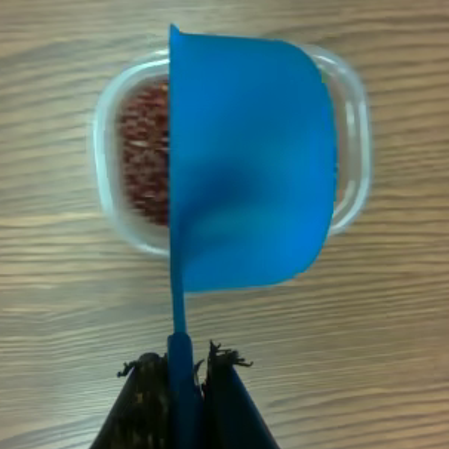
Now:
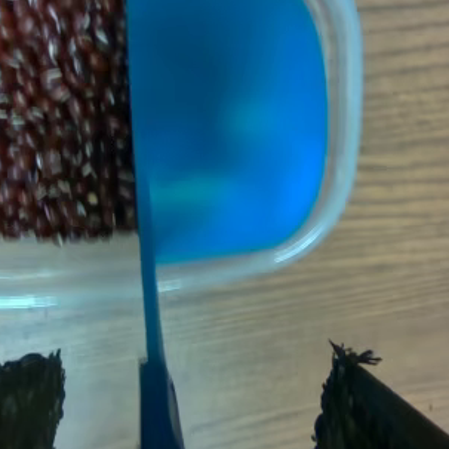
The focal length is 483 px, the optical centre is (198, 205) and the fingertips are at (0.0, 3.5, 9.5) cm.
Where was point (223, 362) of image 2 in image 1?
[292, 345]
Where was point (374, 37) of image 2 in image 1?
[386, 109]
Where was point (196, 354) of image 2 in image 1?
[271, 337]
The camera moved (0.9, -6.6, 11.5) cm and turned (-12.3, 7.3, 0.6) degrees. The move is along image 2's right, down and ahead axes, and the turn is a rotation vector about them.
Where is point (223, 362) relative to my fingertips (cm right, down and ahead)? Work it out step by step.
Same point in image 1: (292, 345)
Lens distortion: small
With the camera's turn undone = (292, 345) rotated by (12.3, -7.3, -0.6) degrees = (228, 236)
Disparity in y = 236 - 362 = -126 px
Pixels from centre = 236 - 205 = 31 px
Depth = (focal length * move down - pixels from centre * move ahead) / disparity = (483 * (-6.6) - 31 * 11.5) / (-126) = (-3187.8 - 356.5) / (-126) = -3544.3 / (-126) = 28.1 cm
Right of the camera = (x - centre x) * depth / focal length = (223 - 198) * 28.1 / 483 = 1.5 cm
Down from the camera = (y - centre y) * depth / focal length = (362 - 205) * 28.1 / 483 = 9.1 cm
Offset = (right, down, depth) - fingertips = (1.5, 9.1, 28.1) - (0.0, 3.5, 9.5) = (1.5, 5.6, 18.6) cm
Between the fingers? no
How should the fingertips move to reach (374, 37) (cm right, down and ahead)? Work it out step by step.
Same point in image 1: (386, 109)
Lens distortion: small
With the camera's turn undone = (386, 109) rotated by (12.3, -7.3, -0.6) degrees = (327, -1)
Disparity in x = 327 - 374 = -47 px
Pixels from centre = 327 - 198 = 129 px
Depth = (focal length * move right - pixels from centre * move ahead) / disparity = (483 * 0.9 - 129 * 11.5) / (-47) = (434.7 - 1483.5) / (-47) = -1048.8 / (-47) = 22.3 cm
Right of the camera = (x - centre x) * depth / focal length = (374 - 198) * 22.3 / 483 = 8.1 cm
Down from the camera = (y - centre y) * depth / focal length = (37 - 205) * 22.3 / 483 = -7.8 cm
Offset = (right, down, depth) - fingertips = (8.1, -7.8, 22.3) - (0.0, 3.5, 9.5) = (8.1, -11.3, 12.8) cm
Between the fingers? no
